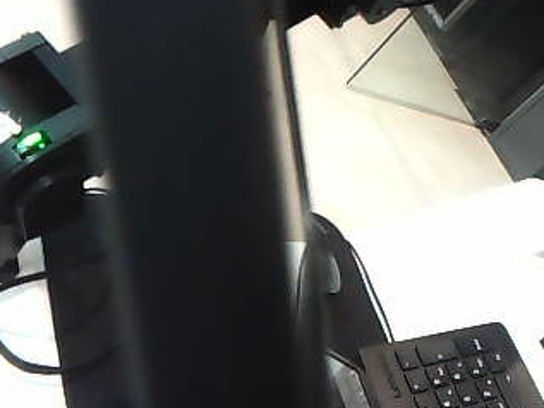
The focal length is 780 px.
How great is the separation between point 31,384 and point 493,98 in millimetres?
3173

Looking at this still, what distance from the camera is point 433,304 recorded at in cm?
67.4

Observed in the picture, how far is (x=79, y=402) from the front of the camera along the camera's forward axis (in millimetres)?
450

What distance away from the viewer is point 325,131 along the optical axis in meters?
2.33

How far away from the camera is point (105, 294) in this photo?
1.654 ft

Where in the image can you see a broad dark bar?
[184,191]

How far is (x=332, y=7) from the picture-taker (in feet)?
1.69

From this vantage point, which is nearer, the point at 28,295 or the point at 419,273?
the point at 28,295

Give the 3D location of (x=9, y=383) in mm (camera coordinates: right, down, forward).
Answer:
(-138, 95, 440)

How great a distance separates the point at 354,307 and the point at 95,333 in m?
0.23

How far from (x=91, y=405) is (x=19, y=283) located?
3.13 inches

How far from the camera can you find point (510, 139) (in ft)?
10.74

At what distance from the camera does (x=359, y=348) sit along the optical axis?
60.7 centimetres

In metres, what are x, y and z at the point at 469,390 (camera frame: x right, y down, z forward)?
(0.156, 0.148, 0.609)

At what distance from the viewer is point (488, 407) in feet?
1.99

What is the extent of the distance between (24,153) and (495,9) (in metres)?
3.08
